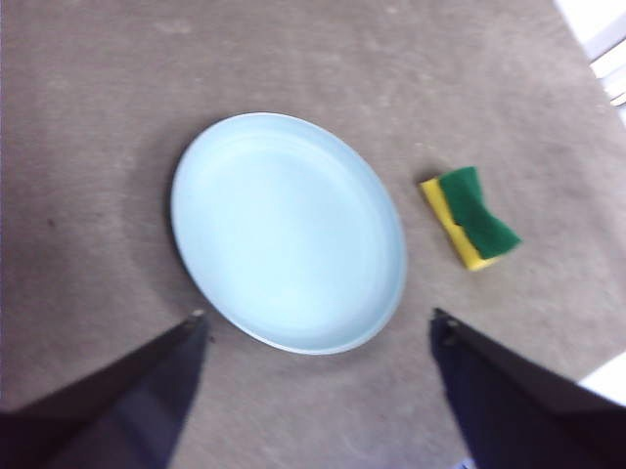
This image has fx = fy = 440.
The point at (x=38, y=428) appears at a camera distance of 6 centimeters.
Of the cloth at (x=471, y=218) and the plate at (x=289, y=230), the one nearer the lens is the plate.
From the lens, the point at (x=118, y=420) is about 8 centimeters away.
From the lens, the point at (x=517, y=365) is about 9 centimeters away.
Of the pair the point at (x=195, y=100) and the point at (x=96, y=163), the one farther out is the point at (x=195, y=100).
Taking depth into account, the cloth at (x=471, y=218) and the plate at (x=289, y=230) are 20 centimeters apart.
